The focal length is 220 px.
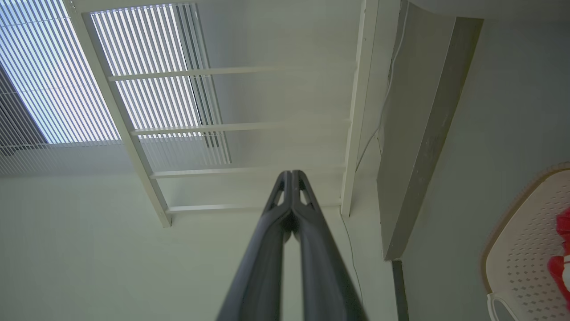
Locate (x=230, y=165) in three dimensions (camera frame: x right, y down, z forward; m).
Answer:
(-0.277, 0.026, 1.123)

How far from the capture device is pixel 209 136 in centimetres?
105.0

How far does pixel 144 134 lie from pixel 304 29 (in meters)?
0.729

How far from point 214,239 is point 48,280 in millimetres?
853

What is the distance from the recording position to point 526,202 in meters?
0.317

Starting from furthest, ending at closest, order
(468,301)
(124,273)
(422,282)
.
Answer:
(124,273) > (422,282) > (468,301)

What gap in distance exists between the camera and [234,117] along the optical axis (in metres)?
1.020

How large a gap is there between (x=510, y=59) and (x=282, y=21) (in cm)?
70.2

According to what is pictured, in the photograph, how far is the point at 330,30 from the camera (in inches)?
33.34

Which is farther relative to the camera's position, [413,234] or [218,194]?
[218,194]

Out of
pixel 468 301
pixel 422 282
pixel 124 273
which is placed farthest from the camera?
pixel 124 273

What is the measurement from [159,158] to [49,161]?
673 millimetres

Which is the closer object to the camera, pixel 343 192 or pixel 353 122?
pixel 353 122

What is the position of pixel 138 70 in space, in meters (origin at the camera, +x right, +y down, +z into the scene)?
(-0.584, -0.362, 0.853)

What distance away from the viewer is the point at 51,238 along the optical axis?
1.048 meters

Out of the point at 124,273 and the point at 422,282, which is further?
the point at 124,273

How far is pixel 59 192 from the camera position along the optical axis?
1128 millimetres

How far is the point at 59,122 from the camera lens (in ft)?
3.547

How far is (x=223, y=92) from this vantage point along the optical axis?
95.9cm

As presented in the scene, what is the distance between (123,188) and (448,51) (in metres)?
1.457

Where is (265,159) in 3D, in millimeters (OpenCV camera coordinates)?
(-94, -2, 1110)

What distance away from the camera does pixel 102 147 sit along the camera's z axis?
1112mm

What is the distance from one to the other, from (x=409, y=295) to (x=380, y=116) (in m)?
0.785
